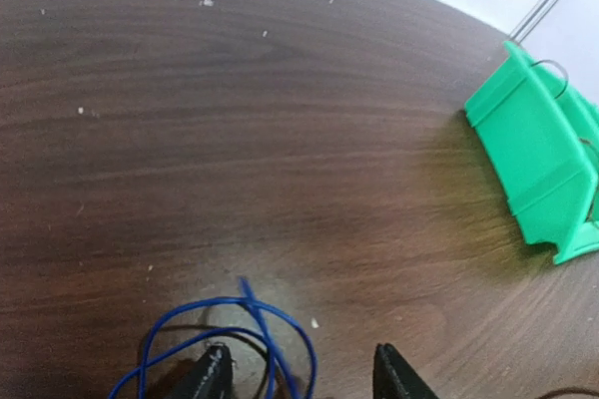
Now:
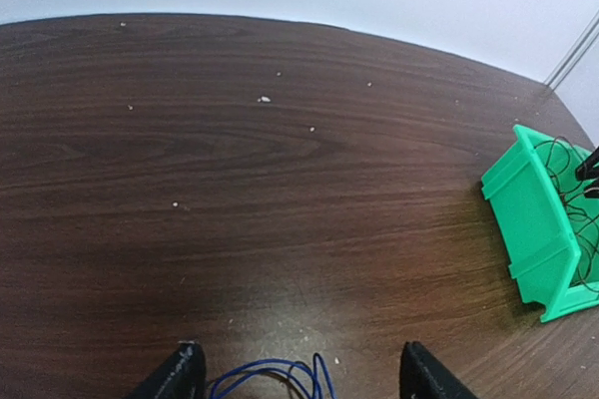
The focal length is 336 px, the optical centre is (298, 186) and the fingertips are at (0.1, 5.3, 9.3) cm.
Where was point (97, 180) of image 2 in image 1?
out of view
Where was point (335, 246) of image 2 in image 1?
[300, 163]
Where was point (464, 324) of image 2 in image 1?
[471, 268]
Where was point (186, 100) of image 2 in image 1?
[111, 2]
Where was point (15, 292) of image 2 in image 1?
out of view
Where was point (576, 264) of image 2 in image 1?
[593, 192]
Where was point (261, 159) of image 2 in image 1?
[199, 59]
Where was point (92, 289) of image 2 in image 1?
out of view
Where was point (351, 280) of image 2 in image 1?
[325, 208]
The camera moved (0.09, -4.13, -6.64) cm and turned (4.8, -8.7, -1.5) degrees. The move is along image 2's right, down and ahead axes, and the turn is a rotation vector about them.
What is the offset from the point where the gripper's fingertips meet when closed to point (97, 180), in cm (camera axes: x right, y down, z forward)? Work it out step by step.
Same point in image 1: out of view, so can't triangulate
Estimated depth ≈ 22.1 cm
Right of the camera ≈ -15.1 cm
Down from the camera ≈ -0.5 cm
Offset = (right, down, depth) - fingertips = (-15.1, -0.5, 22.1) - (0.1, 5.3, 9.3) = (-15.2, -5.8, 12.8) cm
Would closing now pinch that exact spot? no
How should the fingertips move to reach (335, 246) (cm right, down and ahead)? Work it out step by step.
Same point in image 1: (300, 163)
Lens distortion: small
Corrected for the turn = (300, 163) rotated by (-4.8, 8.7, 1.5) degrees = (352, 192)
Parallax in y = 192 - 246 = -54 px
Pixels from centre = 192 - 186 = 6 px
Depth = (focal length × move down - pixels from centre × move ahead) / parallax = (336 × (-4.13) - 6 × (-6.64)) / (-54) = (-1387.68 - (-39.84)) / (-54) = -1347.84 / (-54) = 25.0 cm
Right of the camera = (x - centre x) × depth / focal length = (335 - 298) × 25.0 / 336 = 2.8 cm
Down from the camera = (y - centre y) × depth / focal length = (246 - 186) × 25.0 / 336 = 4.5 cm
Offset = (right, down, depth) - fingertips = (2.8, 4.5, 25.0) - (0.1, 5.3, 9.3) = (2.7, -0.8, 15.7) cm
Would closing now pinch that exact spot? no
